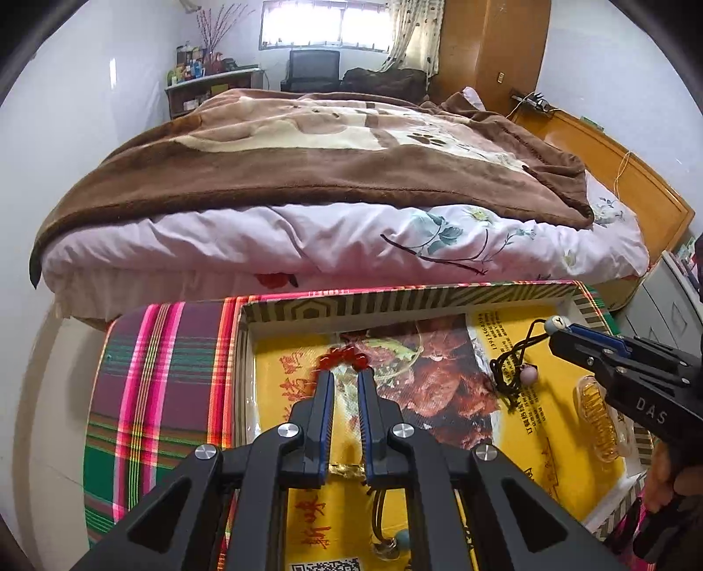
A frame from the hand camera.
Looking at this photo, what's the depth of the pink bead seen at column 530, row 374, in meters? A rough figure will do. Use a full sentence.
The range from the camera to the pink bead seen at column 530, row 374 is 0.16 m.

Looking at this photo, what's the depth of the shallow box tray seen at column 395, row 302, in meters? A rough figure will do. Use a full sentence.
The range from the camera to the shallow box tray seen at column 395, row 302 is 0.19 m.

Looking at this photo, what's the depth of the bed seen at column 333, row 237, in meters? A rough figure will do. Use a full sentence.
The range from the camera to the bed seen at column 333, row 237 is 0.36 m.

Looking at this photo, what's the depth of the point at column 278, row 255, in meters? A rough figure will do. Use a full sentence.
The range from the camera to the point at column 278, row 255 is 0.36 m.

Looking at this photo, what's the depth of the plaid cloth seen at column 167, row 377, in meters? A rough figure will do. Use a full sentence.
The range from the camera to the plaid cloth seen at column 167, row 377 is 0.16 m.

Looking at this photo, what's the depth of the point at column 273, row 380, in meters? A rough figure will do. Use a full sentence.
The range from the camera to the point at column 273, row 380 is 0.17 m.

